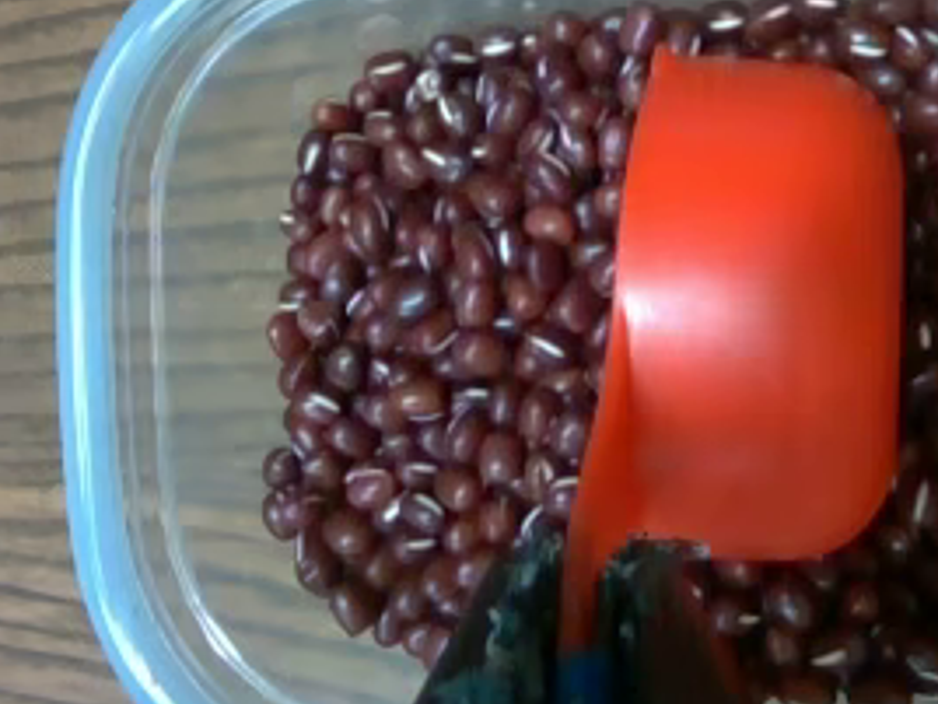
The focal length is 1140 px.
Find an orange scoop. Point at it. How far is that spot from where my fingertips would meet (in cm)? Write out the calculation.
Where the fingertips would meet: pixel (614, 615), depth ~ 9.5 cm
Orange scoop: pixel (740, 464), depth ~ 12.2 cm
Forward = object depth - fingertip depth = 12.2 - 9.5 = 2.7 cm
Right of the fingertips ~ 1.3 cm
Down from the fingertips ~ -0.6 cm
Distance = sqrt(forward**2 + right**2 + down**2) = sqrt(2.7**2 + 1.3**2 + (-0.6)**2) = 3.1 cm
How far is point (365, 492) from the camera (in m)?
0.162
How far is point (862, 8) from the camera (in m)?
0.150
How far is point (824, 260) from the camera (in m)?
0.122
